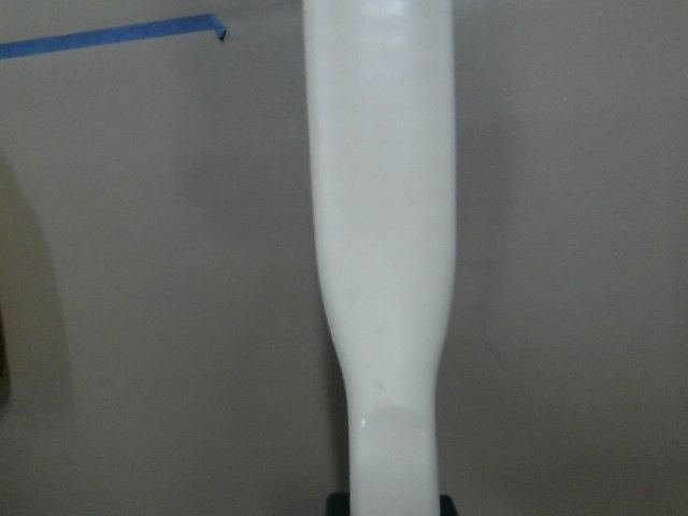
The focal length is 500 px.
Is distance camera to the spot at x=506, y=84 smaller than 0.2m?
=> no
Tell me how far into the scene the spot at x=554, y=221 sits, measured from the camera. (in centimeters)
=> 31.9cm
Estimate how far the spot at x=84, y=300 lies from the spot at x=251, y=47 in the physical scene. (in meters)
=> 0.212m
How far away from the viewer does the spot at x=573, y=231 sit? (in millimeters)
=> 318mm
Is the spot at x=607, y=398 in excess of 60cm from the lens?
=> no
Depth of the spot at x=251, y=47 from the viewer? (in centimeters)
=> 32.4cm
